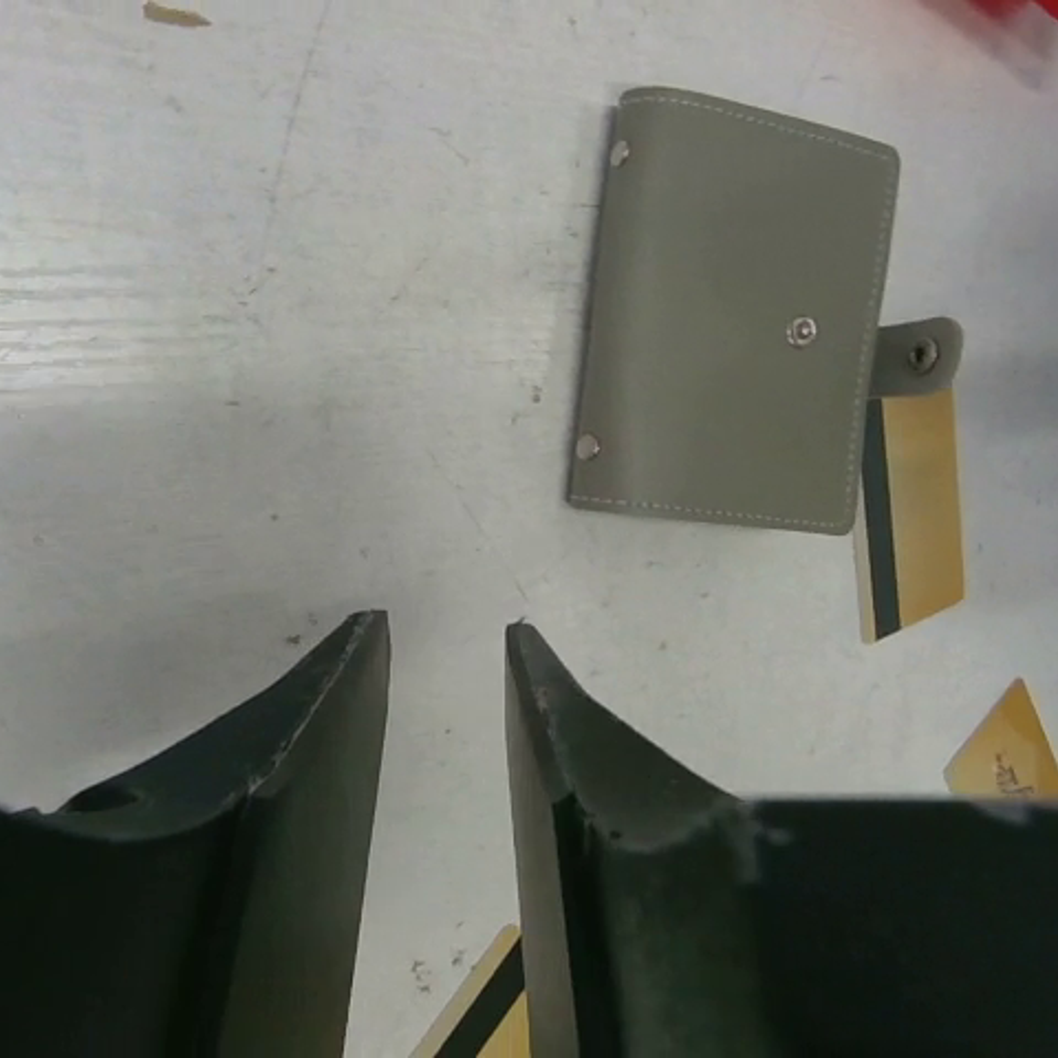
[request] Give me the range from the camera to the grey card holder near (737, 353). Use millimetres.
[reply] approximately 221 millimetres
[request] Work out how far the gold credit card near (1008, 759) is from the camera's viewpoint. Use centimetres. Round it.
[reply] approximately 34 centimetres
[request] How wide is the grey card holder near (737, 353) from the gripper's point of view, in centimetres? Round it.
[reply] approximately 10 centimetres
